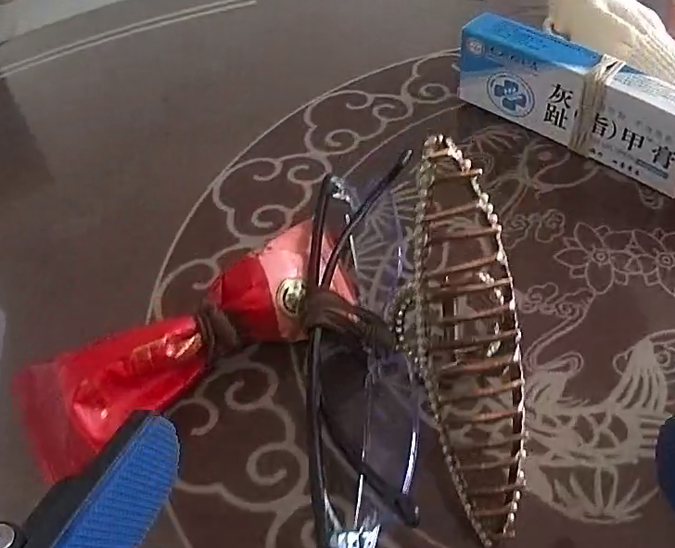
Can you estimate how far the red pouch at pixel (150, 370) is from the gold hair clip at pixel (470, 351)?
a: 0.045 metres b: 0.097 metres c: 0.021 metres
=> b
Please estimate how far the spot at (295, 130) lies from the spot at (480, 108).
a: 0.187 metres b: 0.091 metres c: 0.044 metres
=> b
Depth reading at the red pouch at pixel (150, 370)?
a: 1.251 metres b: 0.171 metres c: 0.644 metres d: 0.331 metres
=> b
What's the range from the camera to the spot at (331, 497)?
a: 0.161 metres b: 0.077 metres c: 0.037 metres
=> a
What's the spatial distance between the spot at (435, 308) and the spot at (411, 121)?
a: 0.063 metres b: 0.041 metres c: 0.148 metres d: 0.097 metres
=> c
